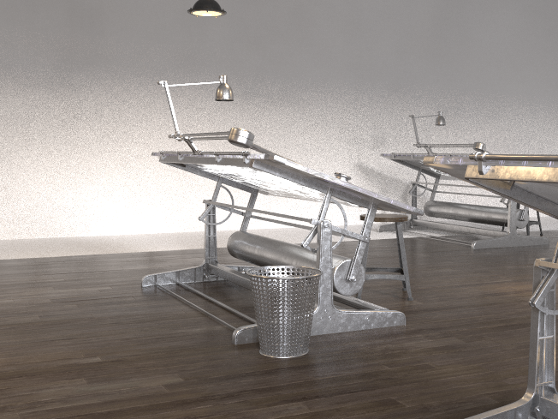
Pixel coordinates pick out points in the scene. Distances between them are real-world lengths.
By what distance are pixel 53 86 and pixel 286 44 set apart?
2761 millimetres

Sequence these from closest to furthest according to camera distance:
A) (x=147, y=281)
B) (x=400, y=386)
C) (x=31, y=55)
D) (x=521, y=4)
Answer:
1. (x=400, y=386)
2. (x=147, y=281)
3. (x=31, y=55)
4. (x=521, y=4)

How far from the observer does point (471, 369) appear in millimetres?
3212

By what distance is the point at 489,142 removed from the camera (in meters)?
10.5

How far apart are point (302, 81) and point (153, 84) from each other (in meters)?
1.85

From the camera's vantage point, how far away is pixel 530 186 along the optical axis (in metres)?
2.23

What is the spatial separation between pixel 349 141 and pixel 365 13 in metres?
1.65

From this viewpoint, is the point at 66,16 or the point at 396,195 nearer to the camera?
the point at 66,16

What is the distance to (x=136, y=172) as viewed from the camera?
8.50 metres

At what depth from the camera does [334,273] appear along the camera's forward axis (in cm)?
395

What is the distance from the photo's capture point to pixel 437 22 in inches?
395

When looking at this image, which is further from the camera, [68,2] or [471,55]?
[471,55]

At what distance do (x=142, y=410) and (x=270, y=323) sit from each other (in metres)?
0.82

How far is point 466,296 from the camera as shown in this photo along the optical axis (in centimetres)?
484

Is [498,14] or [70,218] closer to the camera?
[70,218]

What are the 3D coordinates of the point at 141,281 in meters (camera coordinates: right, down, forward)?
(-0.93, 0.49, 5.22)

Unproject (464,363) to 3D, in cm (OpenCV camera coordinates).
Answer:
(82, 68, 330)

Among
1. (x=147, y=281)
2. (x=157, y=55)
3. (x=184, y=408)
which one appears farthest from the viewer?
(x=157, y=55)

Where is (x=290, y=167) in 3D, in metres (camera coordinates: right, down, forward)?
(0.06, -0.20, 3.57)

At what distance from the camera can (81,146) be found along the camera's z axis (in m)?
8.24

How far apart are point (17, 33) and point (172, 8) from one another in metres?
1.68

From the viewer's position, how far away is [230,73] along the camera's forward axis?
349 inches

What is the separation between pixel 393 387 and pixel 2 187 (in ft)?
19.8
